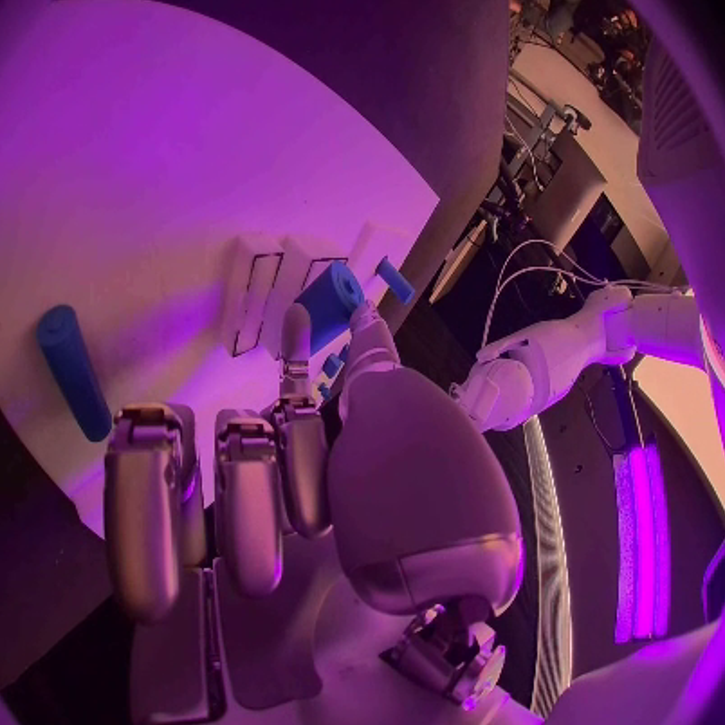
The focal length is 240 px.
The front-to-back separation from point (231, 368) back to point (482, 137) is 4.9 inches.
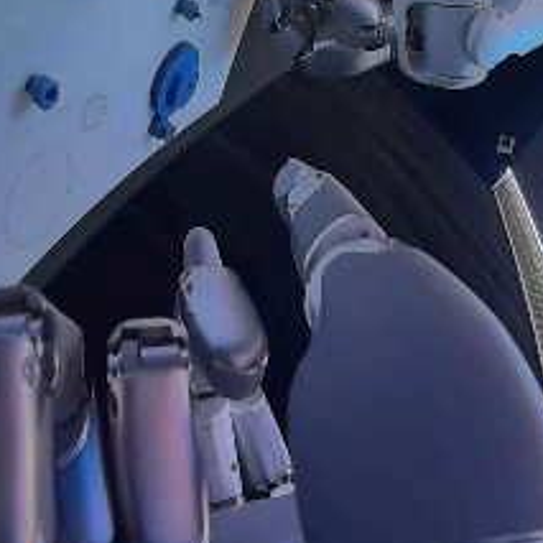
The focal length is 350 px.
The front-to-back separation from point (340, 118) back to point (523, 228) is 30.3 inches.
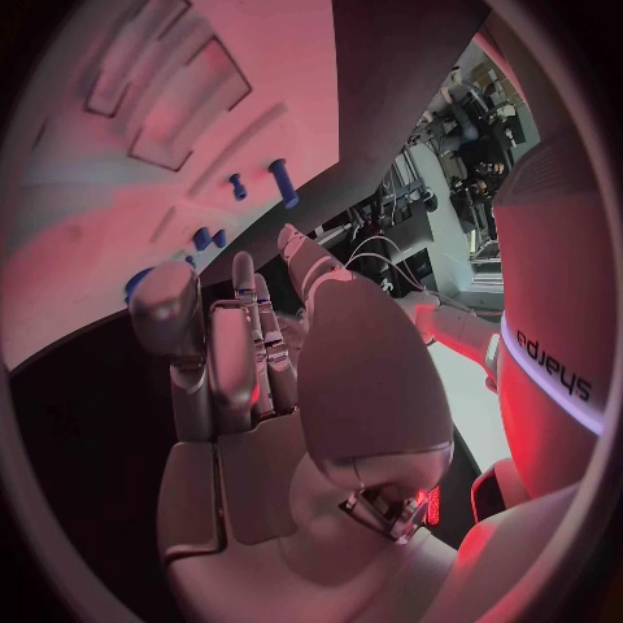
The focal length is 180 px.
The front-to-back separation from point (208, 148) back to point (184, 200) is 1.3 inches.
